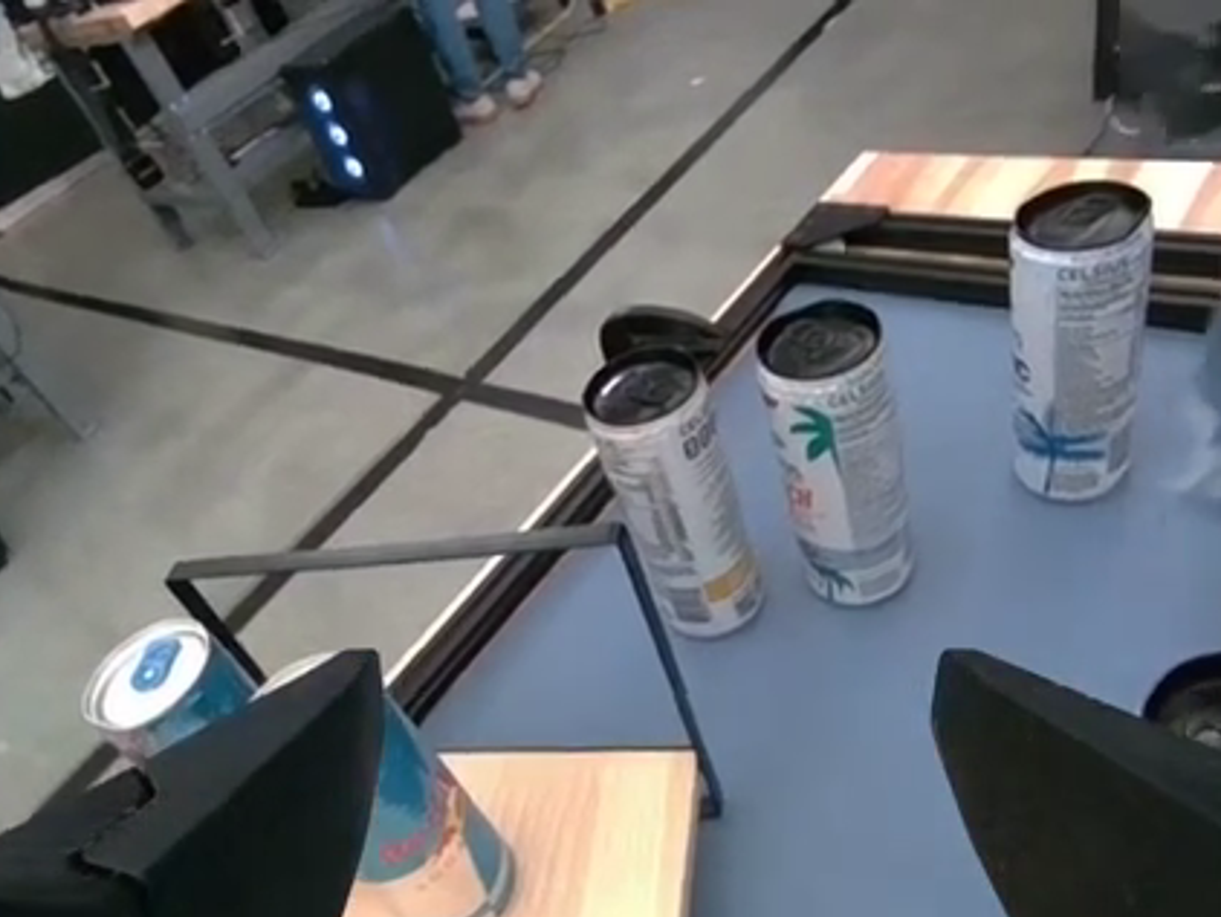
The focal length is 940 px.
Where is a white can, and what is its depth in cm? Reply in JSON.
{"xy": [643, 394], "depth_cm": 42.0}
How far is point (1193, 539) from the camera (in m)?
0.46
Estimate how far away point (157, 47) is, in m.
2.97
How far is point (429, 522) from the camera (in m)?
2.08
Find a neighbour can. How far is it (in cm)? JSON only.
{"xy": [169, 684], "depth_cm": 34.5}
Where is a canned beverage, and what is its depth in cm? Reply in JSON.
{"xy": [826, 380], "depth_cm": 38.7}
